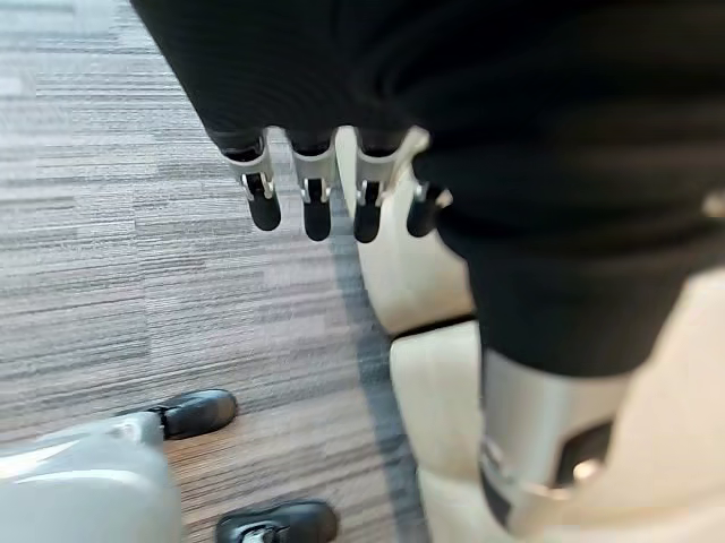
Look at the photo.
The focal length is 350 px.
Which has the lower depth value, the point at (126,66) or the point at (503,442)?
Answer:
the point at (503,442)
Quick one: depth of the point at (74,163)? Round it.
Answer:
58 cm
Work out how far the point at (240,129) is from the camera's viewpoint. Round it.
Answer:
9 cm
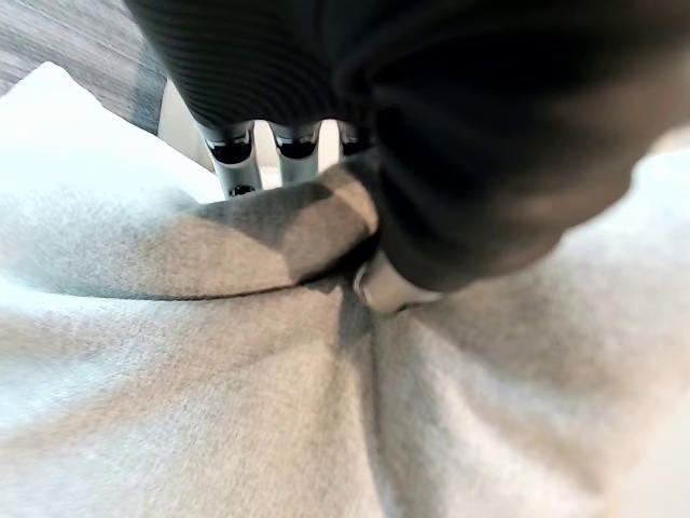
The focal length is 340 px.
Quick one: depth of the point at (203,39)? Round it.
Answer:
6 cm
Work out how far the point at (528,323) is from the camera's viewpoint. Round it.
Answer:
11 cm
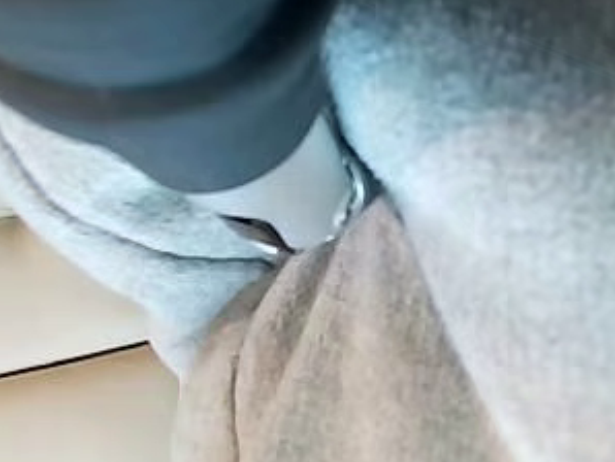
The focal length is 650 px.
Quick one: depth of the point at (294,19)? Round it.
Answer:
7 cm
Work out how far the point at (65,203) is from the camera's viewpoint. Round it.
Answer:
11 cm
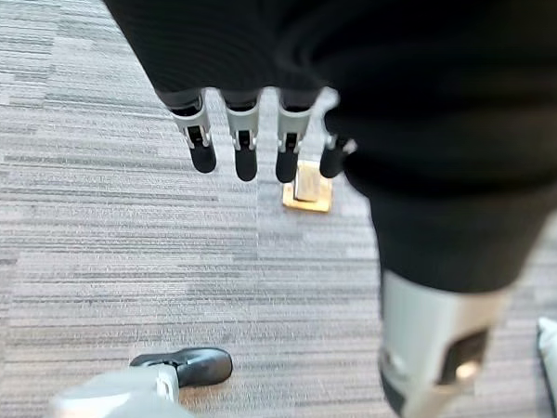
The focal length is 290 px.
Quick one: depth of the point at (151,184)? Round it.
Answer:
60 cm
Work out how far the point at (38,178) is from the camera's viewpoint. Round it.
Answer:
57 cm
